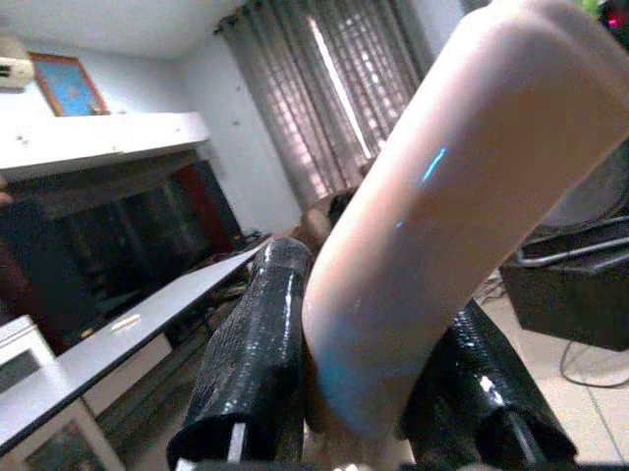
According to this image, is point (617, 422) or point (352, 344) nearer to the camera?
point (352, 344)

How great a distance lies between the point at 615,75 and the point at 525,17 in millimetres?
17

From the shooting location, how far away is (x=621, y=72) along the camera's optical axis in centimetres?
6.3

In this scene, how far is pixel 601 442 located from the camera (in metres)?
0.933

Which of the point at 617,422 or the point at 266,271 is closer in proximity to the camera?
the point at 266,271

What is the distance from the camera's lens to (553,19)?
61 millimetres

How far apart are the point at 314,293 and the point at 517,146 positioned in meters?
0.042

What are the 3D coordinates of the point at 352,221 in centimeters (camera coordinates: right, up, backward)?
(0.6, 0.1, -6.1)

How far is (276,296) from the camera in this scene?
69 mm

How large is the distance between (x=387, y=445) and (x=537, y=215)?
0.157 ft

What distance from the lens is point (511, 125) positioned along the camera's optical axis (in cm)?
6.5

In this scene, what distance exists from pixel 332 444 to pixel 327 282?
2.9 cm

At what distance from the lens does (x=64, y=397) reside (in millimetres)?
921

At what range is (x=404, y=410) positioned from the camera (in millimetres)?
65

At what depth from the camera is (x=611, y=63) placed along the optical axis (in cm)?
6.2

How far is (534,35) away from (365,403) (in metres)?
0.064

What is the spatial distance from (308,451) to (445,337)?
0.102 ft

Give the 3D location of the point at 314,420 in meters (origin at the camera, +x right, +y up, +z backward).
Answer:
(0.000, -0.032, -0.066)

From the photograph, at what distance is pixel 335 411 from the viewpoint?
0.064m

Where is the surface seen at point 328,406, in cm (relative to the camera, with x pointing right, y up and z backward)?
(0.2, -2.9, -6.4)
